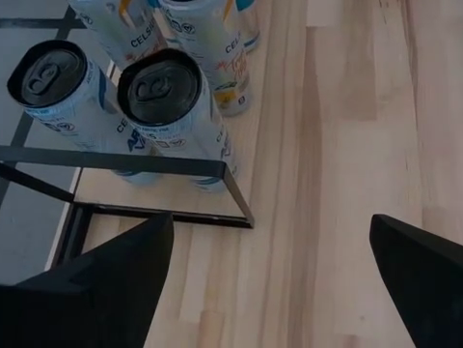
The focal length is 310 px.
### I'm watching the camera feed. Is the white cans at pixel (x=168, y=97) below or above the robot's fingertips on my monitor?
In the shot, the white cans at pixel (x=168, y=97) is above the robot's fingertips.

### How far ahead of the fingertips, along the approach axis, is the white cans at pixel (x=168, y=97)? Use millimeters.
Roughly 96 mm.

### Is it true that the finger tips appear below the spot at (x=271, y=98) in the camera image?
Yes.

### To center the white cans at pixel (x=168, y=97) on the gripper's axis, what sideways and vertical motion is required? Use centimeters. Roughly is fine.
It's 6 cm left and 4 cm up in the gripper's frame.

